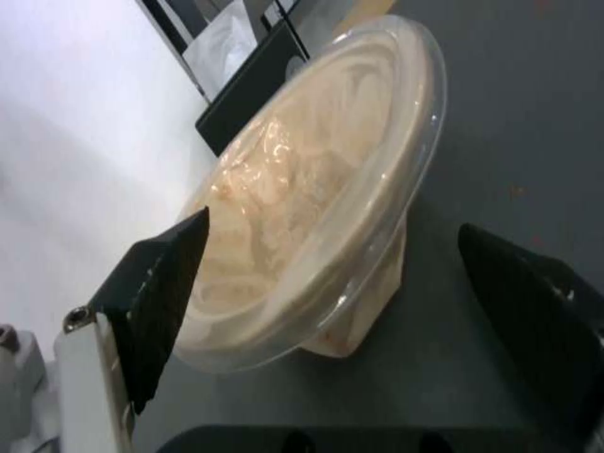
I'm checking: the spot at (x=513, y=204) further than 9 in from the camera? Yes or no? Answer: No.
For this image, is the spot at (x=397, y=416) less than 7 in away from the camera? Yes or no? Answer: Yes.
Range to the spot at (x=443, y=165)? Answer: Approximately 6.7 in.
